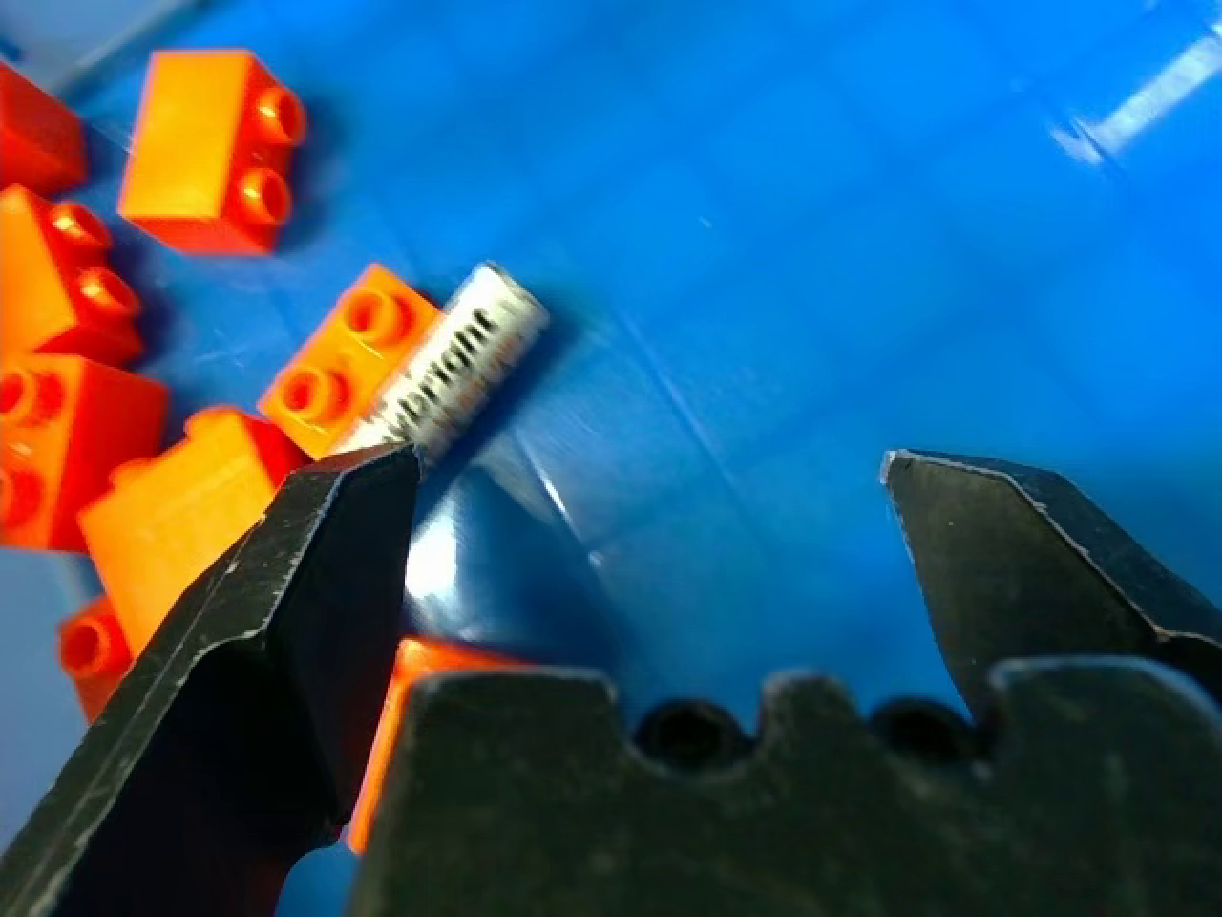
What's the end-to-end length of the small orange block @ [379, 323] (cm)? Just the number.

3

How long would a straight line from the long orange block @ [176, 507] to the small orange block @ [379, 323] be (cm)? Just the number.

4

